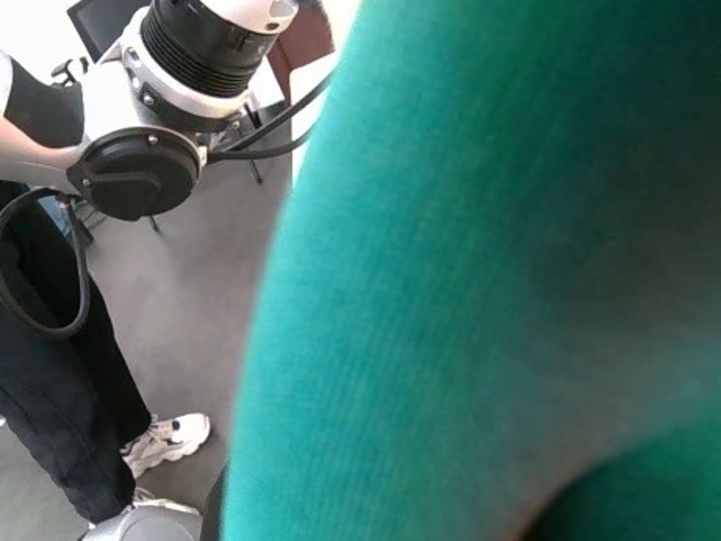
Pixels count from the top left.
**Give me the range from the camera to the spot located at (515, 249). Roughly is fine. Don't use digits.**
Five centimetres.

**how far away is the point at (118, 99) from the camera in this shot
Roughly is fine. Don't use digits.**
Thirty centimetres.

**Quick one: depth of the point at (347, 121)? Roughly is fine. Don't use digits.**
Five centimetres.

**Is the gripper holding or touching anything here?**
No gripper fingers can be clearly made out, so I can't tell whether it is holding or touching anything.

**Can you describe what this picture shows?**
A blurry green, ribbed, fabric-like surface fills most of the view, with part of a white and black robot arm at the upper left and a person in black trousers and white shoes standing on a grey floor.

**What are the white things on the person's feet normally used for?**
Walking and protecting the feet.

